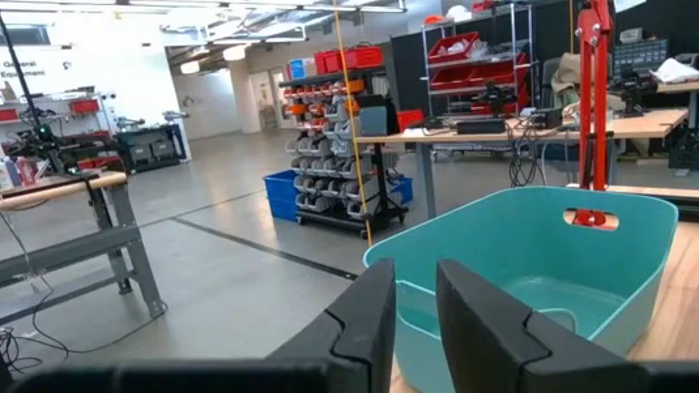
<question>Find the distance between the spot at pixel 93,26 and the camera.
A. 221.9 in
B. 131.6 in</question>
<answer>A. 221.9 in</answer>
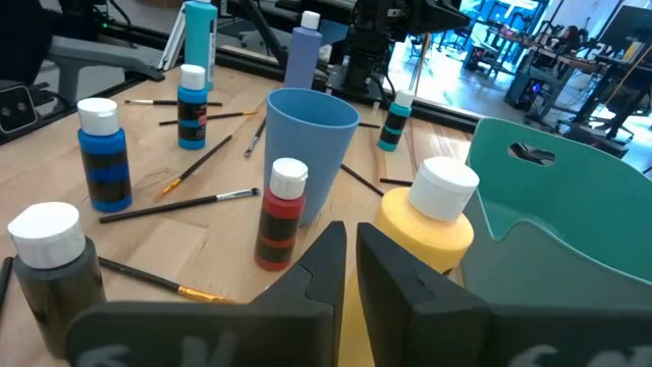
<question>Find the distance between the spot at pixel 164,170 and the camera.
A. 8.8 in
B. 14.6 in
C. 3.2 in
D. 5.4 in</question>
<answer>B. 14.6 in</answer>
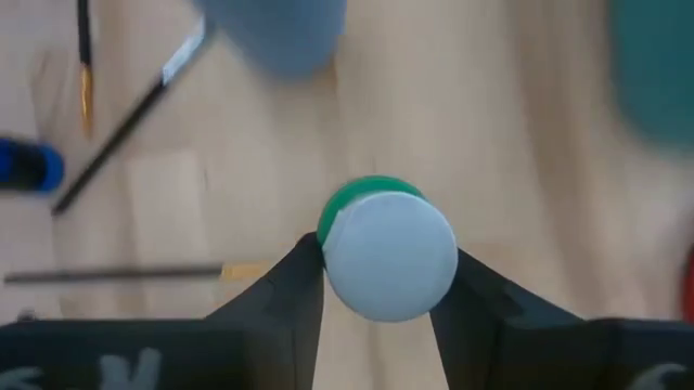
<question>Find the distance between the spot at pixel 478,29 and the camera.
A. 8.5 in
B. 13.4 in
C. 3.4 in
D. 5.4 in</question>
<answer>A. 8.5 in</answer>
